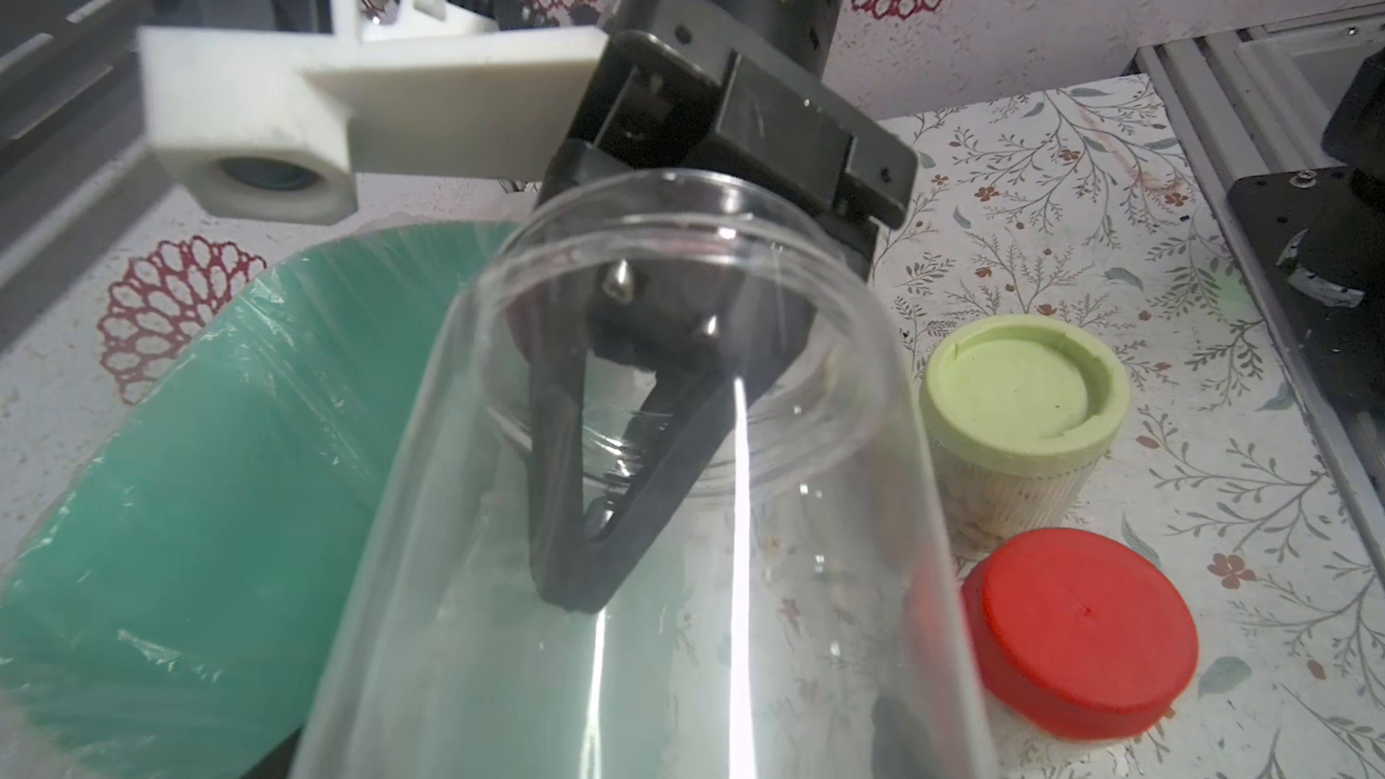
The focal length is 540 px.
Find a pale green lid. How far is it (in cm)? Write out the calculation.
Pixel: (1024, 392)
Endpoints: (1007, 473), (1044, 317)
Size in the image = √((1044 − 1007)² + (473 − 317)²) = 160 px
Physical size ≈ 7.6 cm
Distance = focal length × physical size / size in the image = 540 × 7.6 / 160 = 25.6 cm
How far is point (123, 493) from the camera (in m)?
0.221
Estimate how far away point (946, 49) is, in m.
0.546
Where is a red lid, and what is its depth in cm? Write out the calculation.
Pixel: (1083, 631)
Endpoints: (1012, 707), (1141, 556)
Size in the image = √((1141 − 1012)² + (707 − 556)²) = 199 px
Physical size ≈ 7.2 cm
Distance = focal length × physical size / size in the image = 540 × 7.2 / 199 = 19.5 cm
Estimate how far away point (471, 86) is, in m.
0.104
